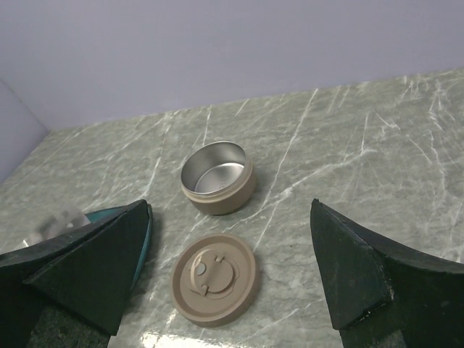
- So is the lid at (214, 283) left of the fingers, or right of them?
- Relative to the gripper, the lid at (214, 283) is on the left.
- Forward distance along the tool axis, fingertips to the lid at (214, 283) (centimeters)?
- Only counting the approach direction, the lid at (214, 283) is forward of the fingertip plane by 3.7 centimeters.
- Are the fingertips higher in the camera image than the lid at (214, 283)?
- Yes.
